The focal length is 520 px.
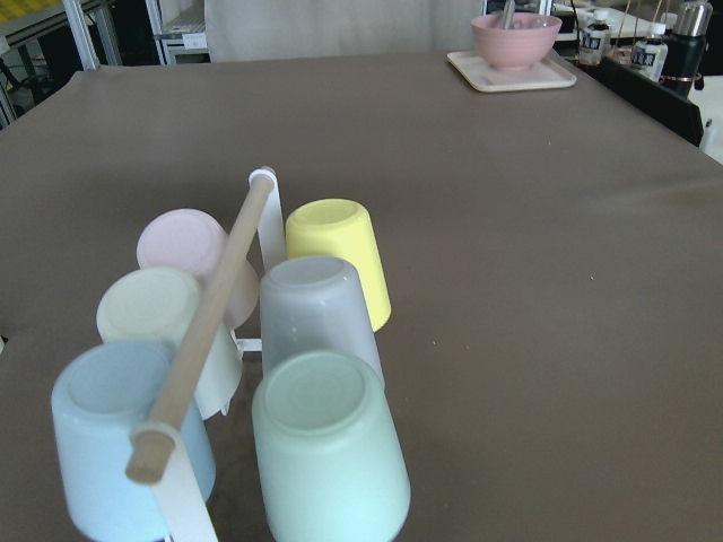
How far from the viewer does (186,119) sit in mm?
1004

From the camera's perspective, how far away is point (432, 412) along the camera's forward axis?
16.19 inches

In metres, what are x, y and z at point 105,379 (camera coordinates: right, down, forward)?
(-0.117, 0.050, 0.237)

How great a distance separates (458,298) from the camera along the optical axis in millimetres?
526

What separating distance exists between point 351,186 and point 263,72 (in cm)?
66.7

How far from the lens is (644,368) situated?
0.44 m

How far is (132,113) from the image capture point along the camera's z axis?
3.446 feet

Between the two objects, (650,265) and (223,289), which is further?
(650,265)

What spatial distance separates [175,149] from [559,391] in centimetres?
72.6

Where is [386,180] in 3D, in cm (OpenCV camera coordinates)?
(3.5, -12.9, 75.3)

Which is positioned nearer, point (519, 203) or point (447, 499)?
point (447, 499)

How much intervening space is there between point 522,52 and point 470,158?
47.7 cm

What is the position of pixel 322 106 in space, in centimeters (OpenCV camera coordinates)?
(-8.0, -32.2, 103.4)

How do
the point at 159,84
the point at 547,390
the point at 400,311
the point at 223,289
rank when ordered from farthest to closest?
the point at 159,84, the point at 400,311, the point at 547,390, the point at 223,289

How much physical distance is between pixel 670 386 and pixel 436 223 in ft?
1.03

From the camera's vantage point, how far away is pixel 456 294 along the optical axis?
53.1cm

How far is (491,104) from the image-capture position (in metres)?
1.01

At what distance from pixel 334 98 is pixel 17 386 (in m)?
0.80

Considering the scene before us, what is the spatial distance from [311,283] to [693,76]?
1130 millimetres

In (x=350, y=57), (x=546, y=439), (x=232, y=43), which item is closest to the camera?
(x=546, y=439)

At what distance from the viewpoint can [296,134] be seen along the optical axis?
35.95 inches

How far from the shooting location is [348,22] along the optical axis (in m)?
1.85

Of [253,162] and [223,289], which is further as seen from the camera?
[253,162]
